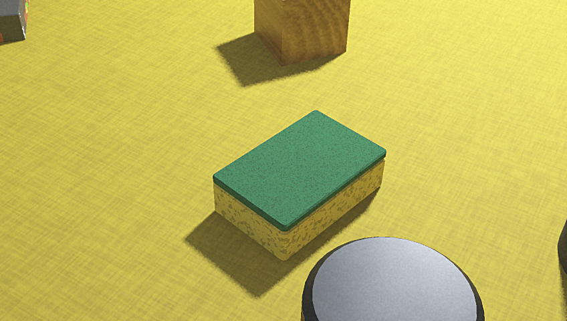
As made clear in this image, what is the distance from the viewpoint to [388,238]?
0.30 meters

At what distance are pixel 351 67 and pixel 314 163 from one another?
0.569 ft

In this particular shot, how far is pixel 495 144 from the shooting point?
0.53 m

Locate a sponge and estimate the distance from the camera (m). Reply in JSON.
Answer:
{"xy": [298, 182], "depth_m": 0.441}

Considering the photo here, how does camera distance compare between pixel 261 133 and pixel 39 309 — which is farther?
pixel 261 133

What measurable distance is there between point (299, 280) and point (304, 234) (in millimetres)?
30

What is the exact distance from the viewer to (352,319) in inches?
10.61

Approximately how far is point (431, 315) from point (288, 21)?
356 millimetres

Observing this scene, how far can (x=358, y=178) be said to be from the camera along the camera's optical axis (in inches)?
17.94

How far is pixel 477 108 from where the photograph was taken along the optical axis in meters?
0.56

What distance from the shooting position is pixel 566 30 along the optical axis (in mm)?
658

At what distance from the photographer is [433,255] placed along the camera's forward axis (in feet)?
0.97

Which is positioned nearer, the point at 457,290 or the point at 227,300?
the point at 457,290

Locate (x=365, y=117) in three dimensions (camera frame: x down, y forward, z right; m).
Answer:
(-0.034, 0.549, 0.065)

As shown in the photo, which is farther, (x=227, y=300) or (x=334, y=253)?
(x=227, y=300)

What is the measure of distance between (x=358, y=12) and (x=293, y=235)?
0.33 m

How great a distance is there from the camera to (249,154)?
0.46 m

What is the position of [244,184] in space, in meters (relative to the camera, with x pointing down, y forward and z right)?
(0.016, 0.439, -0.025)
